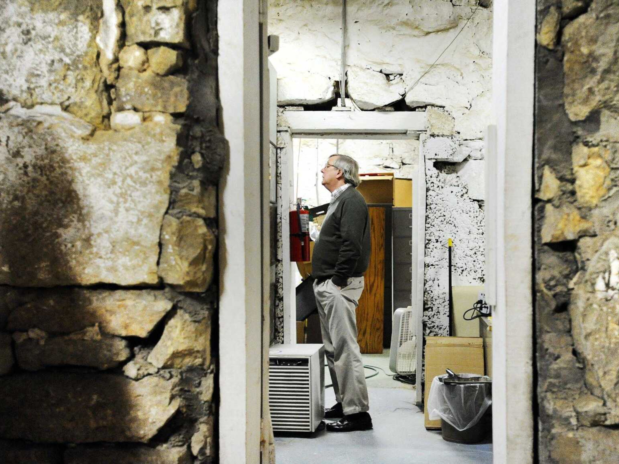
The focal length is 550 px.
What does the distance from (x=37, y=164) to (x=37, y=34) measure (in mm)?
322

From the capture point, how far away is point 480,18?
148 inches

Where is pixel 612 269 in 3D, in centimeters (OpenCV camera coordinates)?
(68, 8, 125)

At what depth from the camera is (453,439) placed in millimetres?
3309

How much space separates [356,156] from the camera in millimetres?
6189

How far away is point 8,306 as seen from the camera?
1391 mm

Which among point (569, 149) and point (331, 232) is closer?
point (569, 149)

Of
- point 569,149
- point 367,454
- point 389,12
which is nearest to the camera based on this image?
point 569,149

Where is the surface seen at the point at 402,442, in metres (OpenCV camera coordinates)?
(0.56, 1.27, 3.33)

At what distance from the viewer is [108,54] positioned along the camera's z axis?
1350 millimetres

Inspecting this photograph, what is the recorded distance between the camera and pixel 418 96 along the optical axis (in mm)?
3838

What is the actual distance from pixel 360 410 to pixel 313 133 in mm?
1904

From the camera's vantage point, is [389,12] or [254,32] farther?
[389,12]

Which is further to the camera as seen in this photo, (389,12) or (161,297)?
(389,12)

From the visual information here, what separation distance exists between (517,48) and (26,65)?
47.1 inches

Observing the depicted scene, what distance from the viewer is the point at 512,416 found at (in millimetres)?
1349

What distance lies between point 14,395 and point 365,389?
2.54 meters

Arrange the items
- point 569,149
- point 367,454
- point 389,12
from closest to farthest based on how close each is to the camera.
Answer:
point 569,149 → point 367,454 → point 389,12

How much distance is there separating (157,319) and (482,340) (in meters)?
2.62

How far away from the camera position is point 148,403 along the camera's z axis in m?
1.36

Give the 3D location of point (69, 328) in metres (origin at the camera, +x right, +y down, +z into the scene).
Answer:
(-0.60, 0.24, 1.38)

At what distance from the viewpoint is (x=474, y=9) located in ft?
12.3

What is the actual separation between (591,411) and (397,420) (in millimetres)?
2634
